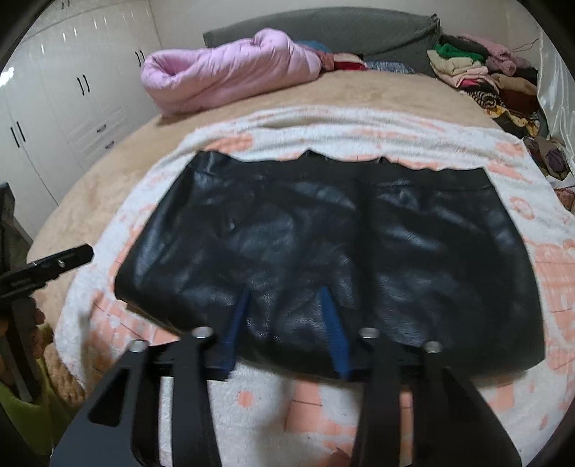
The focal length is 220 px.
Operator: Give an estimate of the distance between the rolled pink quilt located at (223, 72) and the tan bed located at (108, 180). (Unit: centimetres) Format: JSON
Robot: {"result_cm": 63.3}
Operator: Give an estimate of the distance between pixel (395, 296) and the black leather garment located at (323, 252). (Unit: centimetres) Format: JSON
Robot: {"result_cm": 7.4}
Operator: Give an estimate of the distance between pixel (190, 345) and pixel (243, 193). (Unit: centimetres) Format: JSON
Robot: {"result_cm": 22.0}
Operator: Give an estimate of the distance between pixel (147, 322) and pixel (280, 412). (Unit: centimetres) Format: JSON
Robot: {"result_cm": 17.1}
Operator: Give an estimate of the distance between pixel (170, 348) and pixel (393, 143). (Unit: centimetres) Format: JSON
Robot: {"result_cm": 46.1}
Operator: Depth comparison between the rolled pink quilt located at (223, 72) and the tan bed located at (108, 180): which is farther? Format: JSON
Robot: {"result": "rolled pink quilt"}
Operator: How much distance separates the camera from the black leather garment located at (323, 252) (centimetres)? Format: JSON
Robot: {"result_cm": 19.4}
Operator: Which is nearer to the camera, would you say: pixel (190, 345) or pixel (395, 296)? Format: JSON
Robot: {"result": "pixel (190, 345)"}
